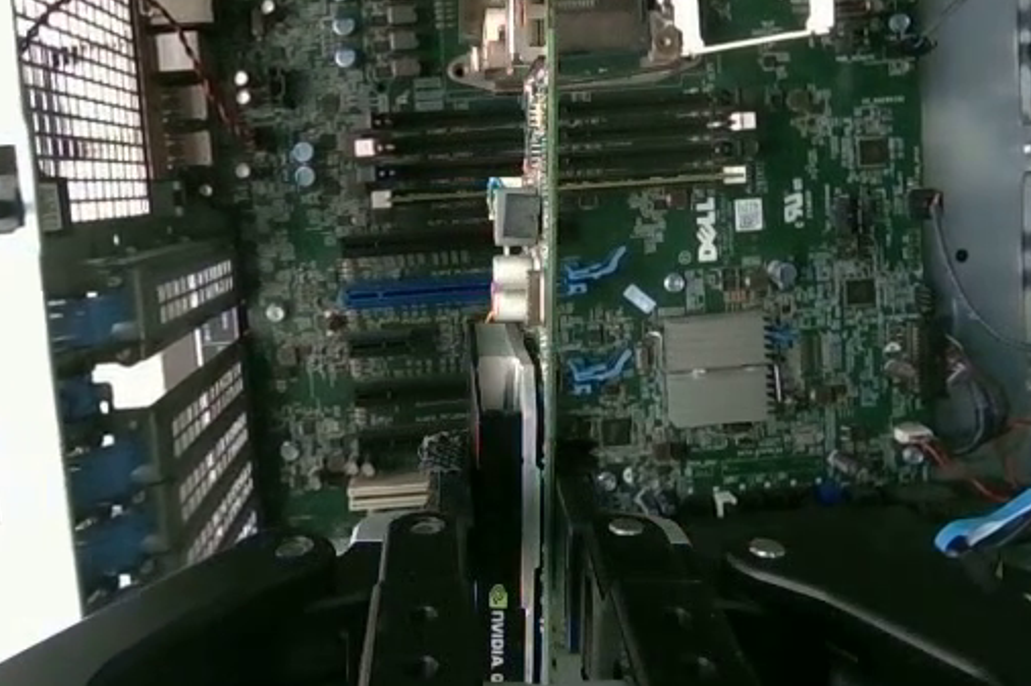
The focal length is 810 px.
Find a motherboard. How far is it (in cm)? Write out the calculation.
Pixel: (732, 332)
Edges: (218, 165), (918, 121)
Size in the image = √((918 - 218)² + (165 - 121)²) = 701 px
True size ≈ 28.9 cm
Depth = focal length × true size / size in the image = 810 × 28.9 / 701 = 33.4 cm
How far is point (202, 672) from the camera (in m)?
0.086
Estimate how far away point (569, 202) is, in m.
0.331
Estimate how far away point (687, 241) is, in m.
0.332
